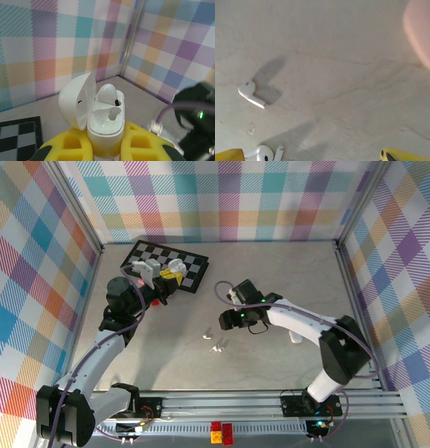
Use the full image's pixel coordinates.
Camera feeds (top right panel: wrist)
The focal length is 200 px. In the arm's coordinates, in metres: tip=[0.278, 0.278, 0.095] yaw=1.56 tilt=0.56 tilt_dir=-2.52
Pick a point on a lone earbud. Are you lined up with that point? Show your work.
Lone earbud: at (251, 93)
Going straight down, the gripper lands at: (345, 123)
Offset right in the picture: about -0.087 m
Offset up in the picture: about 0.023 m
Picture right, in the arm's axes = (cos(yaw), sin(yaw)) = (cos(1.56), sin(1.56)) = (0.011, 1.000)
Picture up, in the arm's axes = (-sin(yaw), cos(yaw)) = (-1.000, 0.011)
Move = offset right * picture right + offset up * picture up = -0.087 * (0.011, 1.000) + 0.023 * (-1.000, 0.011) = (-0.024, -0.087) m
Goal = tip + move = (0.278, 0.278) + (-0.024, -0.087) = (0.254, 0.191) m
Length of the move = sqrt((-0.024)^2 + (-0.087)^2) = 0.090 m
Lined up (within 0.02 m)? 0.090 >= 0.02, so no
